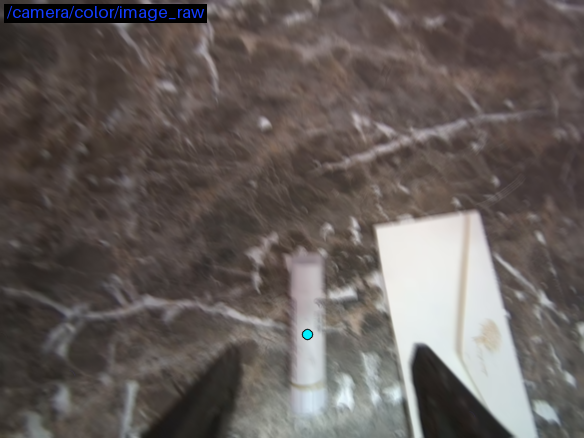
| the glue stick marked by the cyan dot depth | 17cm |
